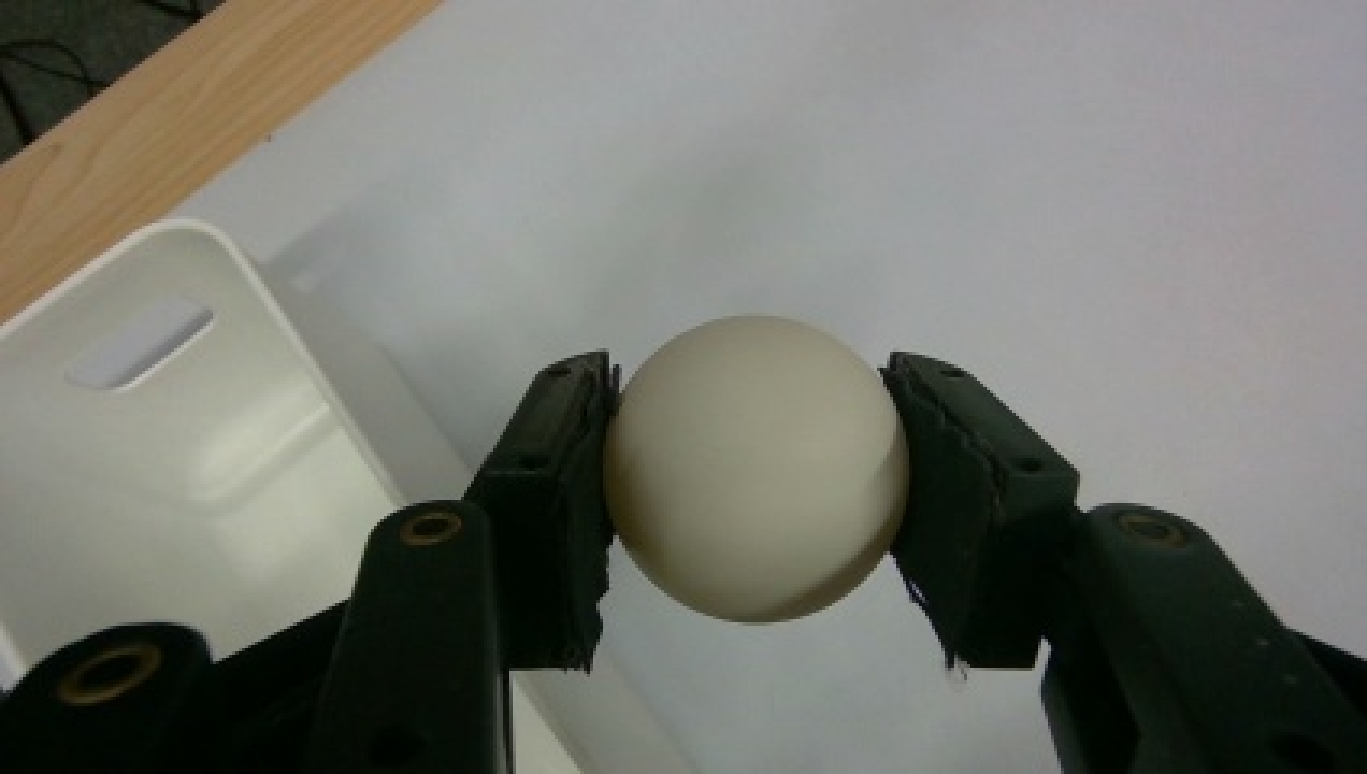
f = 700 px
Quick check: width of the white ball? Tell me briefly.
Best guess: 0.040 m.
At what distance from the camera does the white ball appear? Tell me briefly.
Roughly 0.086 m.
